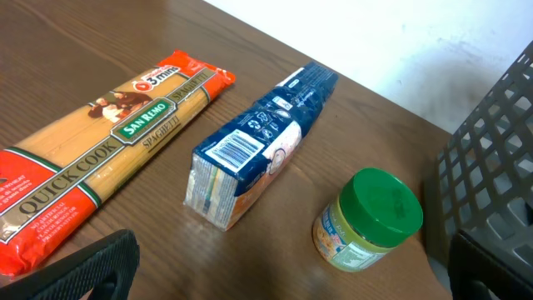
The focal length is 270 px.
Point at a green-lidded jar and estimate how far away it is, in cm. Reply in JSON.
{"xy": [365, 223], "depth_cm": 21.5}
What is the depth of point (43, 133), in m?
0.23
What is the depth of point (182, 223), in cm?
24.3
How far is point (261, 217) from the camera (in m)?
0.27
